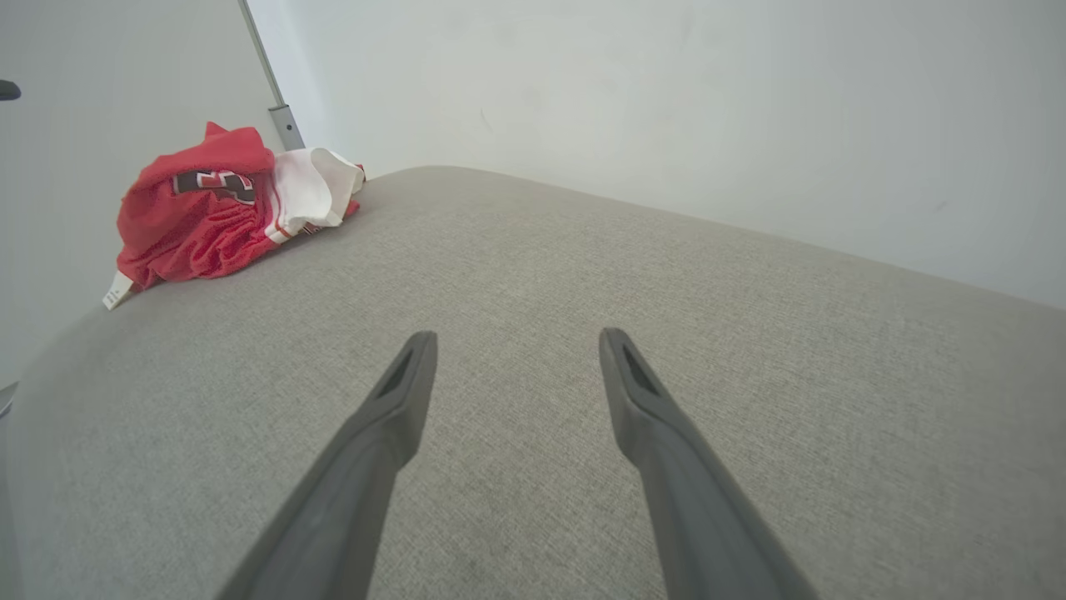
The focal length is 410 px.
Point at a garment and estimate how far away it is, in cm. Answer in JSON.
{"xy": [200, 217], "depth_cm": 33.4}
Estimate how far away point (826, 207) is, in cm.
42.6
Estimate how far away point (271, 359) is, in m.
0.248
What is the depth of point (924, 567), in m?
0.126
